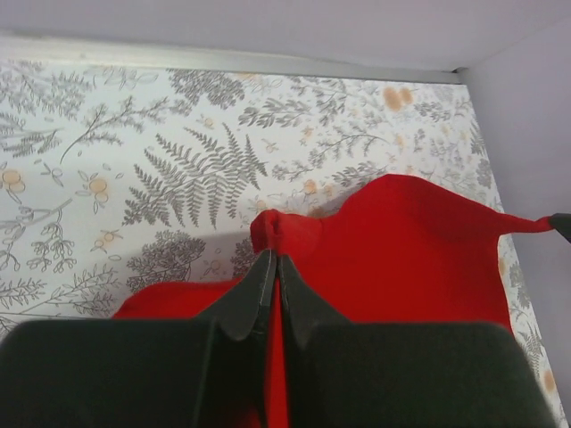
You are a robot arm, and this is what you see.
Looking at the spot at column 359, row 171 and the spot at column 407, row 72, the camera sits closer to the spot at column 359, row 171.
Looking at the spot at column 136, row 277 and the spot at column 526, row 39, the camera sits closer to the spot at column 136, row 277.
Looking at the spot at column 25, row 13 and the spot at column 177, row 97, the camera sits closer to the spot at column 25, row 13.
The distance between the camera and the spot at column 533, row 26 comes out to 569mm.
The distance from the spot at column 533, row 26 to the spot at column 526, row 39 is 54mm.
